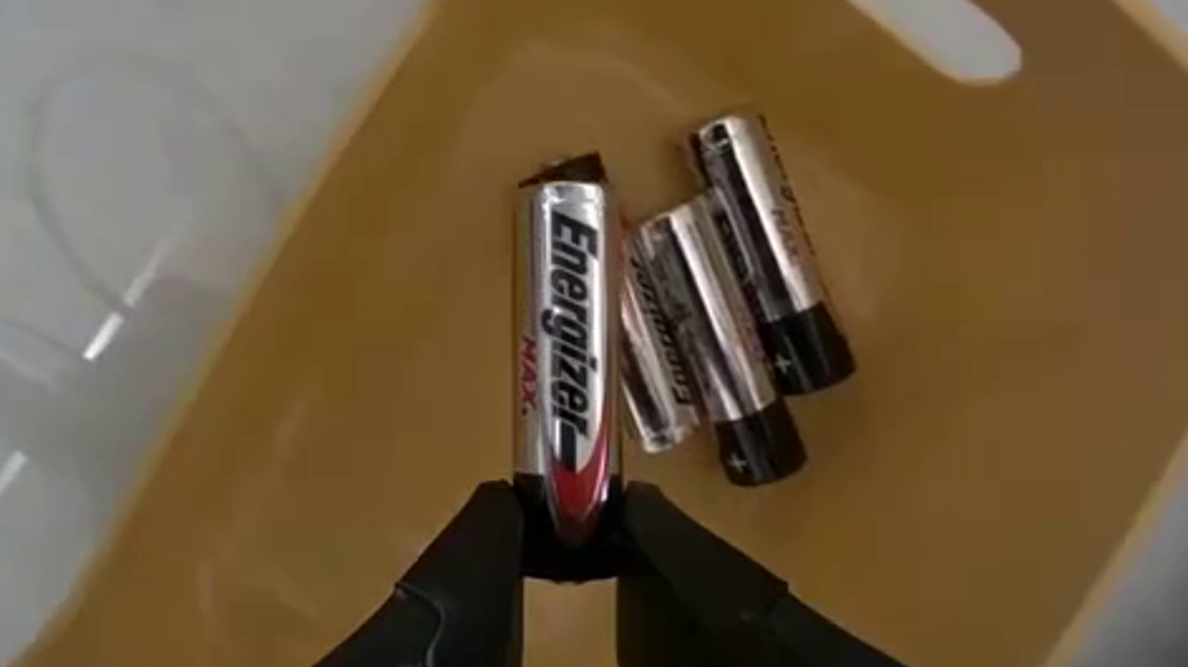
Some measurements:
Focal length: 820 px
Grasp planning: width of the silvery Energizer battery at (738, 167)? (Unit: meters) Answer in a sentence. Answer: To fit around the silvery Energizer battery at (738, 167), the fingers should spread 0.013 m.
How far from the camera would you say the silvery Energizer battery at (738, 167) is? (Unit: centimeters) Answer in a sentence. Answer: The estimated depth of the silvery Energizer battery at (738, 167) from the camera is 13.2 cm.
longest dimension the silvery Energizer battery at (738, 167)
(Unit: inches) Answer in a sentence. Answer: The true length of the silvery Energizer battery at (738, 167), not its pixel size, is 1.8 in.
